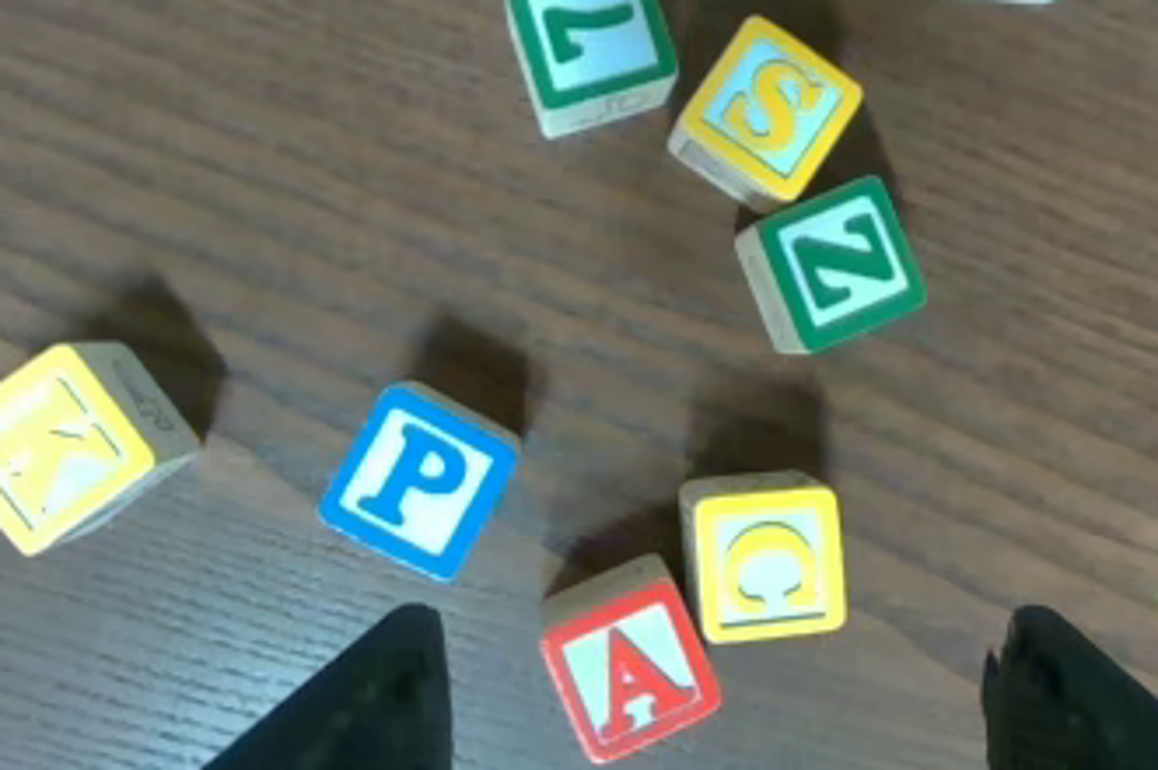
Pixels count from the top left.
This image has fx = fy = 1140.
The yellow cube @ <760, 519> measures 3 centimeters across.
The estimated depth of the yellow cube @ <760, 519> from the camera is 23 centimeters.
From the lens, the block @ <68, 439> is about 22 centimeters away.
